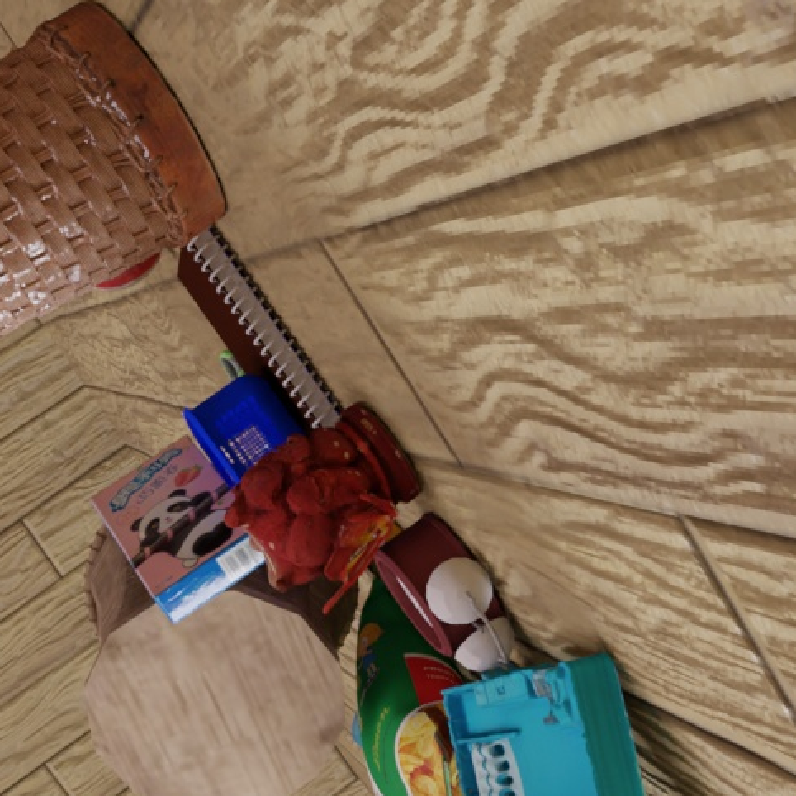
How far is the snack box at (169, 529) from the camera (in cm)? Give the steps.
Edges: (138, 467), (222, 592)
Real size ~ 10.7 cm
Apparent size = sqrt((222 - 138)**2 + (592 - 467)**2) = 151 px
Focal length ~ 1520 px
Depth = focal length * real size / apparent size = 1520 * 10.7 / 151 = 107.7 cm
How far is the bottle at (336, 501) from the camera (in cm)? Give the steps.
Edges: (270, 576), (416, 469)
Real size ~ 11.0 cm
Apparent size = sqrt((416 - 270)**2 + (576 - 469)**2) = 181 px
Depth = focal length * real size / apparent size = 1520 * 11.0 / 181 = 92.4 cm
